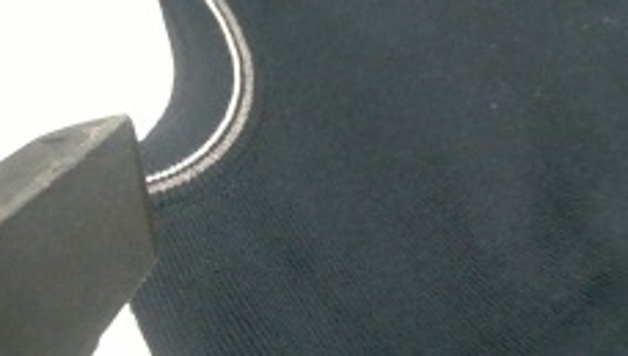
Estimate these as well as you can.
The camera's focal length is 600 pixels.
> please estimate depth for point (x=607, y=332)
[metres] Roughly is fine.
Looks like 0.14 m.
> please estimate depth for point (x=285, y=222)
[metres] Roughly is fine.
Looks like 0.17 m.
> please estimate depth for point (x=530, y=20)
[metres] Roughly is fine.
Looks like 0.26 m.
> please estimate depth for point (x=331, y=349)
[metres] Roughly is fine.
Looks like 0.14 m.
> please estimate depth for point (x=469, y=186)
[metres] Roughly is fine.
Looks like 0.18 m.
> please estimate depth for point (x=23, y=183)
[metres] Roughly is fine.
Looks like 0.07 m.
